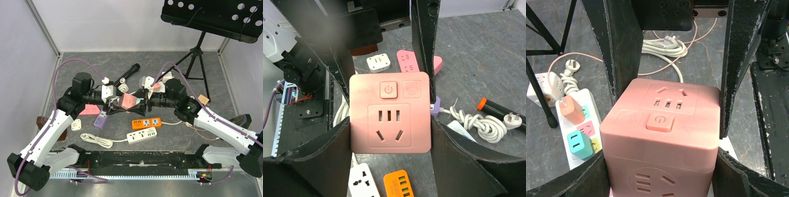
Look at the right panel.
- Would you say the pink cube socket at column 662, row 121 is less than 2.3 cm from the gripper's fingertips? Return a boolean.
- False
